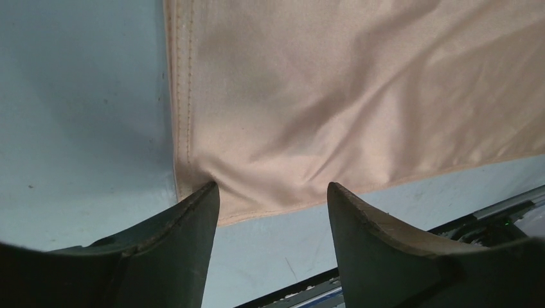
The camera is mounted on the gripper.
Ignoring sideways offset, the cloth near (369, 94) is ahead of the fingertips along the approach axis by 4 cm.
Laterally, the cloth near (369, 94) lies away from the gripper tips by 5 cm to the right.
